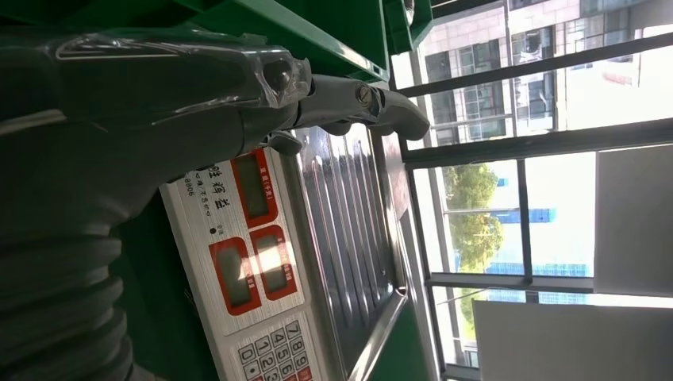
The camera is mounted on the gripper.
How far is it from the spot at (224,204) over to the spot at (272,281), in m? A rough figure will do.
It comes to 0.08 metres.
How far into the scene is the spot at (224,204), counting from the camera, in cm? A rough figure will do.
It's 27 centimetres away.
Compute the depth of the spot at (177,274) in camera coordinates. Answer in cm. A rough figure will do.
28 centimetres or so.
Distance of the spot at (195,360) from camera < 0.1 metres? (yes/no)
No
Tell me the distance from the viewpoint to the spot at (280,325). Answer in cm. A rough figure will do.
Depth: 30 centimetres.
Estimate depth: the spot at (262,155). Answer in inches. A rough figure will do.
It's roughly 11 inches from the lens.
